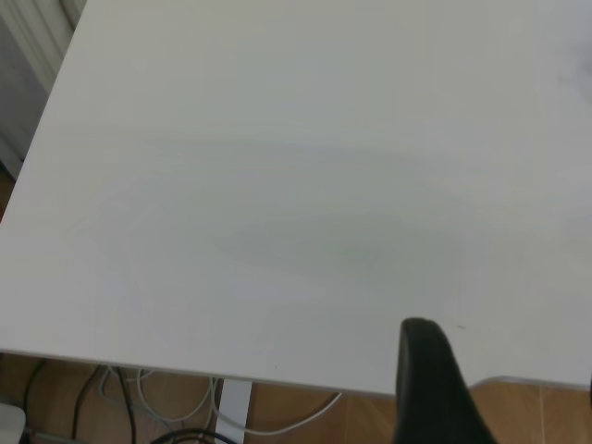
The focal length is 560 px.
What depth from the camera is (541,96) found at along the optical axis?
22.72 inches

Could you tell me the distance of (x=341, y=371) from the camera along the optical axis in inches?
18.18

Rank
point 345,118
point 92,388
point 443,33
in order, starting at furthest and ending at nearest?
point 92,388
point 443,33
point 345,118

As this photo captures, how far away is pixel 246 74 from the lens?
23.64 inches

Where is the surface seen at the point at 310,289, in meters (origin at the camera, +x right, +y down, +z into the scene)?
(0.007, 0.053, 0.493)

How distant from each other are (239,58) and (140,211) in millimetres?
202

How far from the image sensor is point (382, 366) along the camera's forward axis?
46.2 centimetres

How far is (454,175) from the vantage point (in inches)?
21.24

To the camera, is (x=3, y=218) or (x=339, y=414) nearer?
(x=3, y=218)

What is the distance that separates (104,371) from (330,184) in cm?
94.6

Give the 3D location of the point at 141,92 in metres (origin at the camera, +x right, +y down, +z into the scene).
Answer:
(-0.168, -0.141, 0.593)

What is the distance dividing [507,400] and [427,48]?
0.830 meters

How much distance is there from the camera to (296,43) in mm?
617

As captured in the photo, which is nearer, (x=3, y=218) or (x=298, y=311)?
(x=298, y=311)

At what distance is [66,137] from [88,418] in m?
0.862

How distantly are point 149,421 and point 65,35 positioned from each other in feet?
2.615

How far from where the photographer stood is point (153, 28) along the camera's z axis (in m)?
0.632

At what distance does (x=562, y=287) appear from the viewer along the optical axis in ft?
1.600

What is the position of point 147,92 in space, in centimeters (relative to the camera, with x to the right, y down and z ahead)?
(-16.1, -14.1, 59.3)

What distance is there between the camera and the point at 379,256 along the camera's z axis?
0.505 m

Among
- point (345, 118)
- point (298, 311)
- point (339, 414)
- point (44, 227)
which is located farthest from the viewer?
point (339, 414)

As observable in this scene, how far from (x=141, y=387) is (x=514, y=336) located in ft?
3.198

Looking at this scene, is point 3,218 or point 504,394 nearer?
point 3,218
